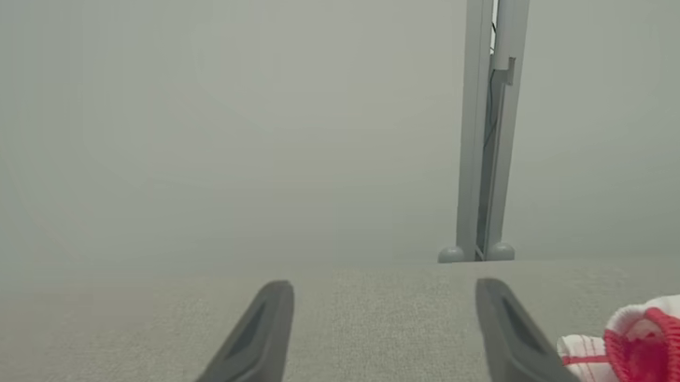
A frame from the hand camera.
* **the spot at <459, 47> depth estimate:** 0.624 metres
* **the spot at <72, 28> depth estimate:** 0.665 metres
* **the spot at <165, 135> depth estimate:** 0.693 metres
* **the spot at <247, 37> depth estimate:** 0.647 metres
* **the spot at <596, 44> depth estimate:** 0.607 metres
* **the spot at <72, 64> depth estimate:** 0.679 metres
